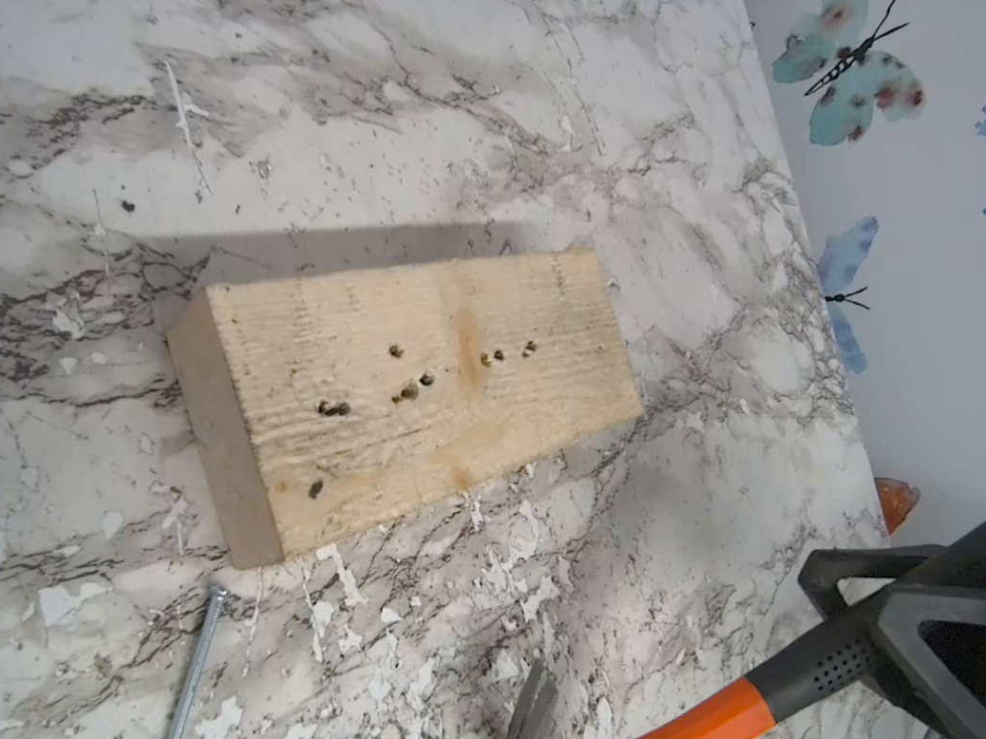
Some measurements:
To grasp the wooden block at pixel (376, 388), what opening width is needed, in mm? 77
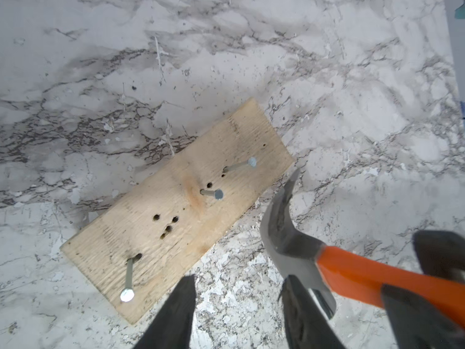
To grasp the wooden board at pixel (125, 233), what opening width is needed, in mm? 78
